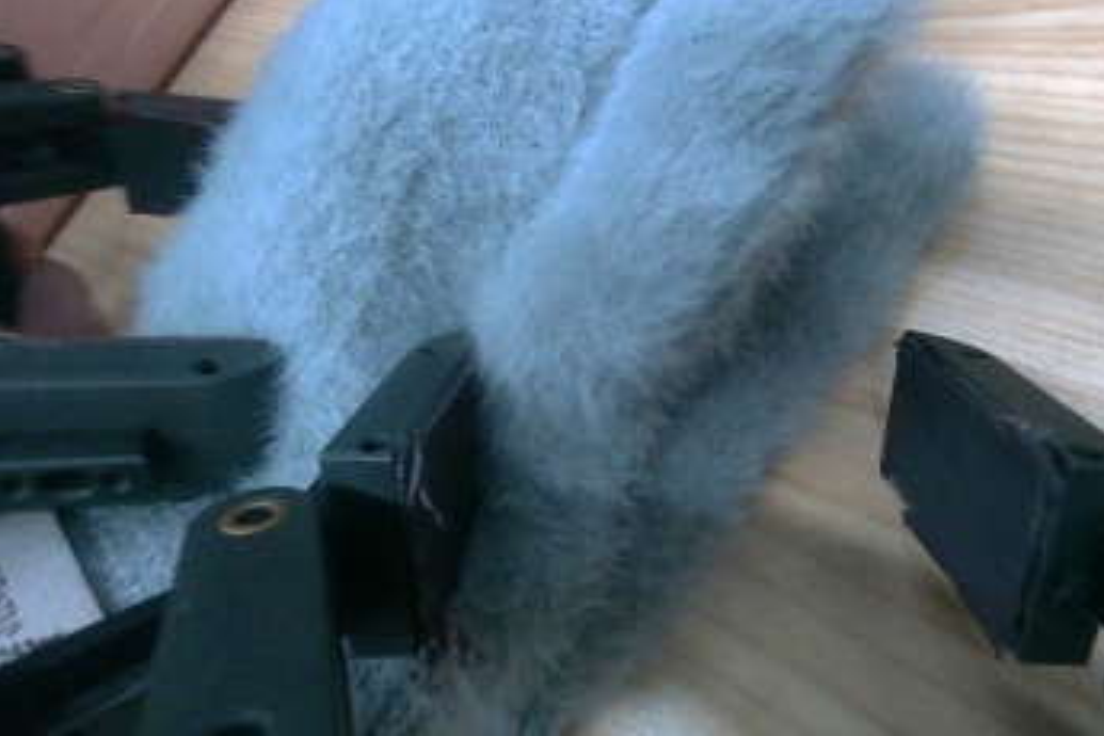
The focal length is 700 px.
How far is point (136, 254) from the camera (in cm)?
19.2
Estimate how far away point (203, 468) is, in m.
0.08
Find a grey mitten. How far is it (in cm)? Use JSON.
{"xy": [612, 168], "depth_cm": 7.9}
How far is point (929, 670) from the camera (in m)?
0.10
